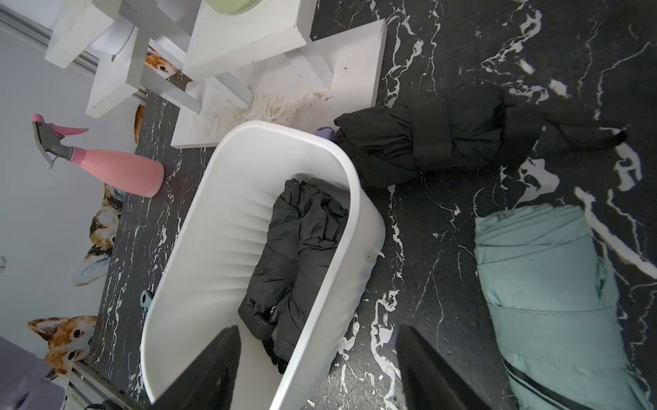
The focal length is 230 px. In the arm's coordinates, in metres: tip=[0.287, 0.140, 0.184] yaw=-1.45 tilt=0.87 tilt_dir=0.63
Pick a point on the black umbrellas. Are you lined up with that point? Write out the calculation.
Black umbrellas: pixel (299, 242)
Going straight down, the gripper lands at: (403, 301)
Offset right in the picture: about -0.087 m
Offset up in the picture: about 0.055 m
Picture right, in the arm's axes = (cos(yaw), sin(yaw)) = (cos(-1.45), sin(-1.45)) = (0.121, -0.993)
Picture up, in the arm's axes = (-sin(yaw), cos(yaw)) = (0.993, 0.121)
Move = offset right * picture right + offset up * picture up = -0.087 * (0.121, -0.993) + 0.055 * (0.993, 0.121) = (0.044, 0.093) m
Goal = tip + move = (0.287, 0.140) + (0.044, 0.093) = (0.331, 0.233) m
Distance to move = sqrt(0.044^2 + 0.093^2) = 0.103 m
Lined up (within 0.02 m)? 0.103 >= 0.02, so no
